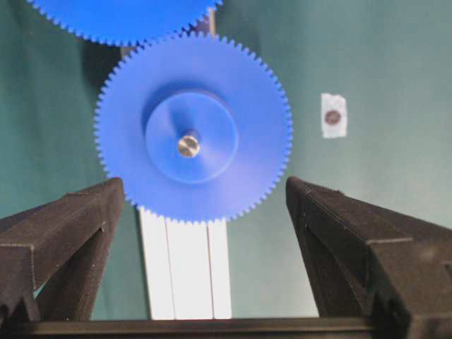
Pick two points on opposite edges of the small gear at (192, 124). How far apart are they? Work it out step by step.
Real size ≈ 10.0 cm
Opposite edges: (188, 35), (198, 220)
Size in pixels = √((198 - 188)² + (220 - 35)²) = 185 px
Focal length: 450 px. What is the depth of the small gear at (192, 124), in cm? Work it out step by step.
Depth = focal length · real size / size in pixels = 450 · 10.0 / 185 = 24.3 cm
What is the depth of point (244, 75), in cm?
22.5
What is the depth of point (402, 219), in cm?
11.1
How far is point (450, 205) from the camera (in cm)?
35.6
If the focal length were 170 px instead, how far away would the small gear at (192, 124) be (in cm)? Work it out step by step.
Depth = focal length · real size / size in pixels = 170 · 10.0 / 185 = 9.2 cm
